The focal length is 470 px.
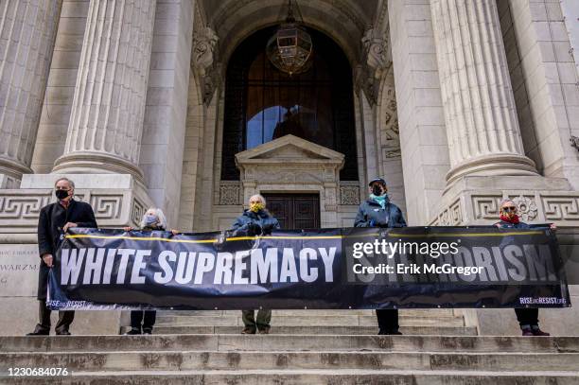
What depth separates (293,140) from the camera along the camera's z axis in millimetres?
18141

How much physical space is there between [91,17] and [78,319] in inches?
255

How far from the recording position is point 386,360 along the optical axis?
4.79 m

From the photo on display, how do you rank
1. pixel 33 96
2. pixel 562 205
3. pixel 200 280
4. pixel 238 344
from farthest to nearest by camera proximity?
pixel 33 96, pixel 562 205, pixel 200 280, pixel 238 344

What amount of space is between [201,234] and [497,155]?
5632 mm

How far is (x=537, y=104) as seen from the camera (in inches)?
372

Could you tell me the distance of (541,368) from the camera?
15.7ft

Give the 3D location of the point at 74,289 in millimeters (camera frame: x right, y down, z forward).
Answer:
(-2985, 1351, 6551)

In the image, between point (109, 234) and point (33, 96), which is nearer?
point (109, 234)

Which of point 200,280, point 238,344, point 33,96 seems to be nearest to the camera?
point 238,344

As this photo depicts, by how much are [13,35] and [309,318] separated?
8261mm

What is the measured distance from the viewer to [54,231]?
6.63 meters

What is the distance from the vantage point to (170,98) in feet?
36.2

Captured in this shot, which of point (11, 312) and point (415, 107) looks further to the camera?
point (415, 107)

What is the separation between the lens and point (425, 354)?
4.81 metres

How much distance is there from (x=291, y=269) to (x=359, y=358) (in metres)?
2.06

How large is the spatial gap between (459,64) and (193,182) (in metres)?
10.5

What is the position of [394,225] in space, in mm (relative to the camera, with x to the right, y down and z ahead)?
(1559, 494, 7047)

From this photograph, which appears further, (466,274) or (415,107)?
(415,107)

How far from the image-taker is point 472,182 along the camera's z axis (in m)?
8.48

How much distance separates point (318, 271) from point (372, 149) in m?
12.3

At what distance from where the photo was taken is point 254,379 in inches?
166

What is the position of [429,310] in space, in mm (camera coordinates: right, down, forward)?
(2579, 2171, 8672)
